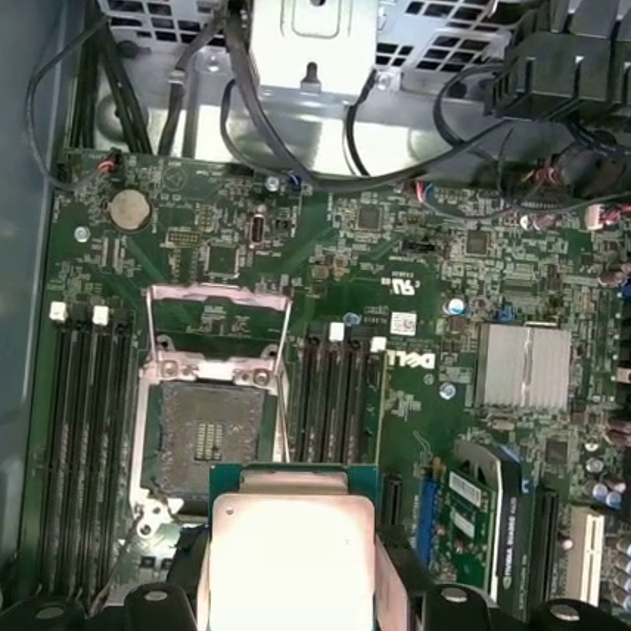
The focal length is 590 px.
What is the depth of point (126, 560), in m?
0.294
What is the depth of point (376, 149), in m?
0.319
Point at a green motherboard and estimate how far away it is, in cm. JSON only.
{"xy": [406, 297], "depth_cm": 30.5}
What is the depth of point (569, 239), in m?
0.309
